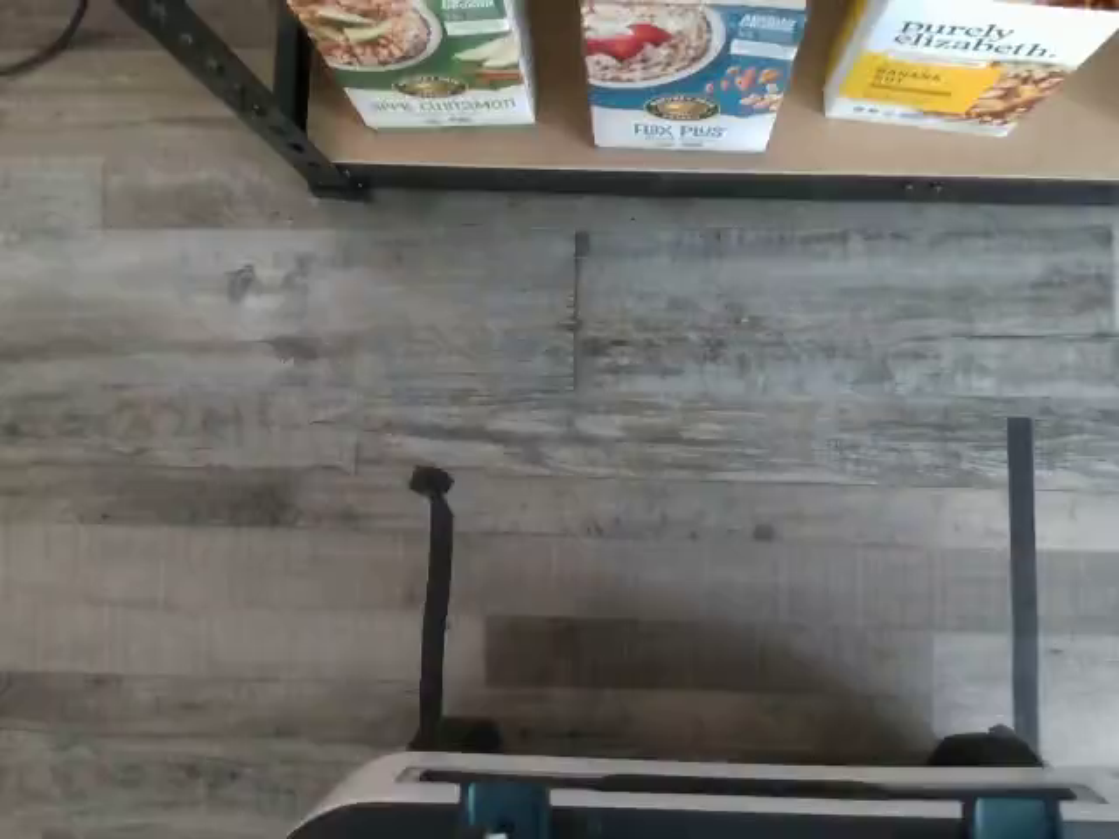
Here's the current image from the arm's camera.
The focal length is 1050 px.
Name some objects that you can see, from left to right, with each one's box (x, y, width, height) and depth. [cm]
- green oatmeal box: [288, 0, 247, 129], 67.3 cm
- blue oatmeal box: [582, 0, 226, 152], 65.6 cm
- yellow white cereal box: [825, 0, 294, 136], 65.1 cm

